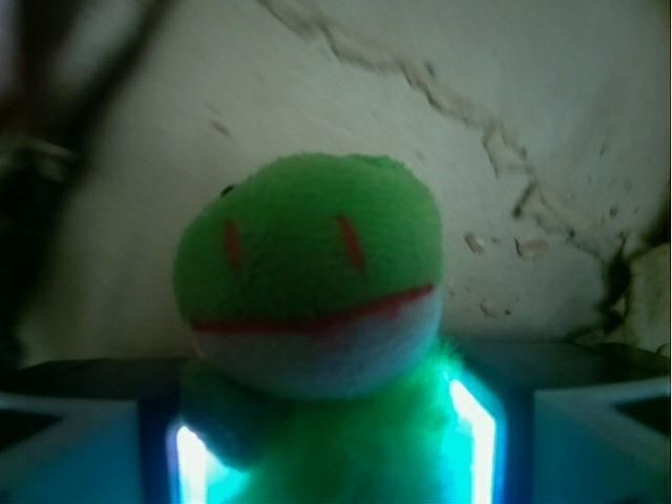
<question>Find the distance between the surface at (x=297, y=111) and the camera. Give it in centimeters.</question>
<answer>around 6.5cm</answer>
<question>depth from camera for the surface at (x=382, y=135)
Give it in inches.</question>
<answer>around 2.5in</answer>
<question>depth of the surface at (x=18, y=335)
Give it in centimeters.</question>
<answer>around 7.6cm</answer>
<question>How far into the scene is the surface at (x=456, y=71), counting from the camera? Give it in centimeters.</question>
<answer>around 6.2cm</answer>
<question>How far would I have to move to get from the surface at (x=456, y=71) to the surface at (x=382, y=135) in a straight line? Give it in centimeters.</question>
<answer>around 1.8cm</answer>
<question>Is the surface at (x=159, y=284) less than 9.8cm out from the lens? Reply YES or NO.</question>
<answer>YES</answer>
